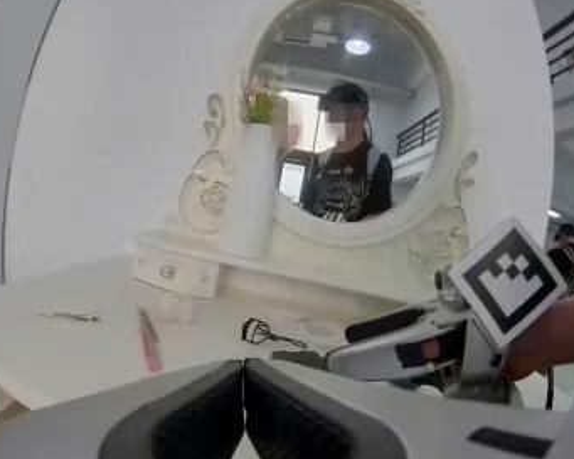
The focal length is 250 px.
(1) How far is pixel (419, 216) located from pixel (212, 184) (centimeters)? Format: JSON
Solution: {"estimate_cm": 45}
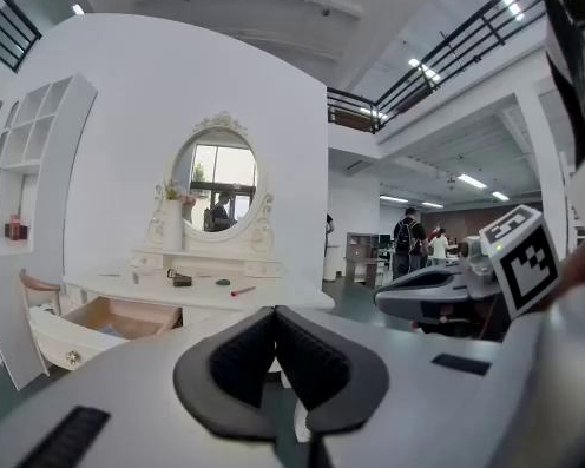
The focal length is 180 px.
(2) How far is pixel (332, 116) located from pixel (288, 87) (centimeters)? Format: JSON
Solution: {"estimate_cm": 249}
